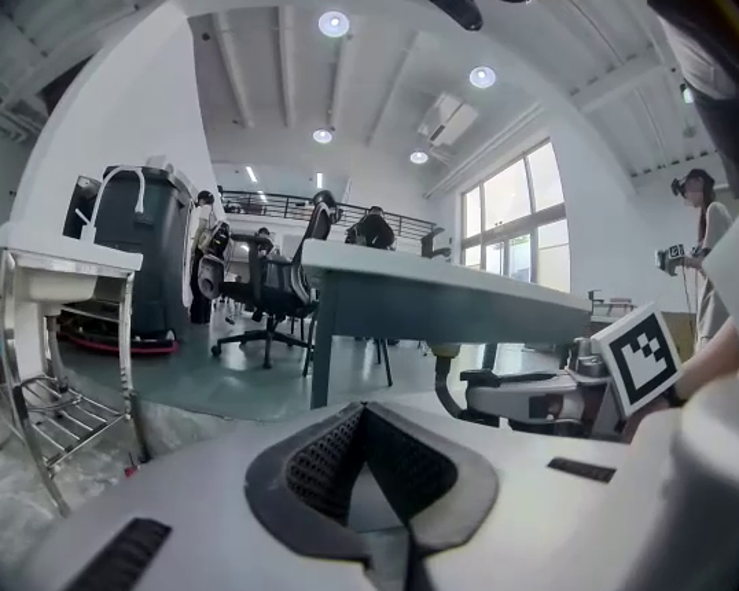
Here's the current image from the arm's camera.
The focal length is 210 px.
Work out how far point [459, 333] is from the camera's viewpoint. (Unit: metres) It's roughly 0.291 m from the lens.
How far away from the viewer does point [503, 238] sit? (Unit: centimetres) It's about 468.9 cm away.
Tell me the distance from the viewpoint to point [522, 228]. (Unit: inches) The camera is 162.5 in from point [522, 228].
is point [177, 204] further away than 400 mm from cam Yes
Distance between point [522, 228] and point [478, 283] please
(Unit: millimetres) 5337 mm or so.
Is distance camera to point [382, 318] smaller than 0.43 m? Yes
